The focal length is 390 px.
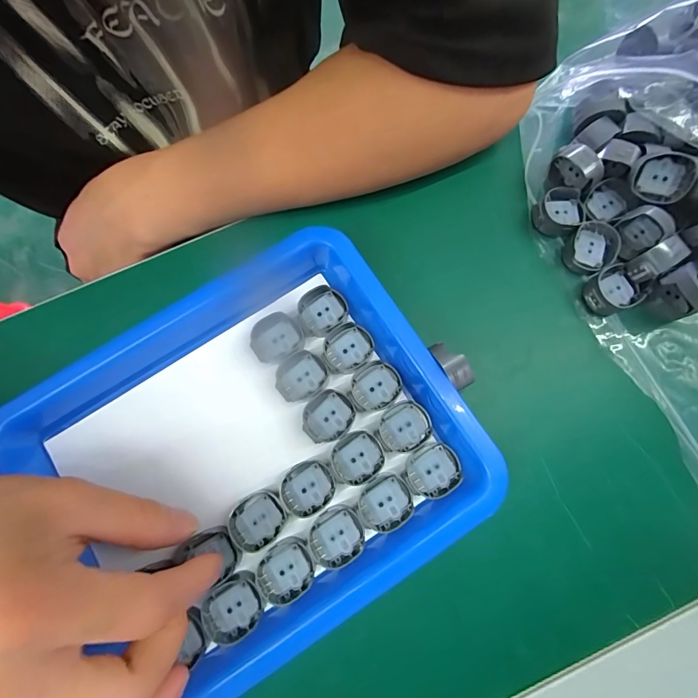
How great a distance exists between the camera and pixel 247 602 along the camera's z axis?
0.621 feet

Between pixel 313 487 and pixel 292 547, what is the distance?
0.030 m

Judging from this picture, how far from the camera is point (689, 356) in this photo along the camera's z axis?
0.219 m

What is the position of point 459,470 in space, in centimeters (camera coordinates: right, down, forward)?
(5.7, 6.3, 19.9)

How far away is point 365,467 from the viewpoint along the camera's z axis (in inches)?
7.97

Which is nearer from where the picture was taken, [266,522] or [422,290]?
[266,522]

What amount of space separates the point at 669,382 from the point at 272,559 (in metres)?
0.234

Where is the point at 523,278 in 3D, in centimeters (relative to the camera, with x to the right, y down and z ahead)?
(10.5, -4.2, 23.3)

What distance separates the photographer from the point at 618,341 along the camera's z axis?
224mm

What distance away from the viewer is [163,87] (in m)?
0.230

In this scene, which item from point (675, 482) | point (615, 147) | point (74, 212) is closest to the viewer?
point (675, 482)

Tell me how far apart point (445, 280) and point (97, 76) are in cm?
22.7

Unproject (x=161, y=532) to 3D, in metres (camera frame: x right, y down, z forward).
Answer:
(-0.084, 0.082, 0.173)

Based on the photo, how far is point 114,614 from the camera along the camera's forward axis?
0.130 metres

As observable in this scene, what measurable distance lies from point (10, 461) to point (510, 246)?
11.78 inches

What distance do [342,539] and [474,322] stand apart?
0.141m

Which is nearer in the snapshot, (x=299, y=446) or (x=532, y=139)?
(x=299, y=446)

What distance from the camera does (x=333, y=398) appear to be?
21.1cm

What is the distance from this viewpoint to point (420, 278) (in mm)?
240

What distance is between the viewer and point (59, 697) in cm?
12.4

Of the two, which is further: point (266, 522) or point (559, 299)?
point (559, 299)

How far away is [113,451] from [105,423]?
0.017 meters

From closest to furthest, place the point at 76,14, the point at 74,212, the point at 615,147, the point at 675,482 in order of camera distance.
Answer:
the point at 76,14 < the point at 675,482 < the point at 615,147 < the point at 74,212
